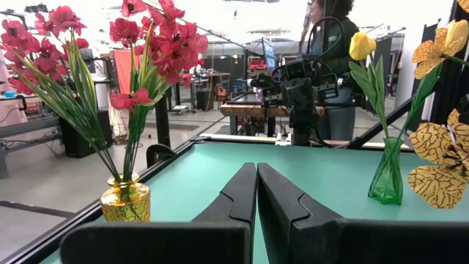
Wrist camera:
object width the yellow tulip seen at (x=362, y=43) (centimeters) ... 4.1
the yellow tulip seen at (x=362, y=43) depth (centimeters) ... 42.2
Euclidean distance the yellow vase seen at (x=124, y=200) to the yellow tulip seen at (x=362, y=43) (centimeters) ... 47.6
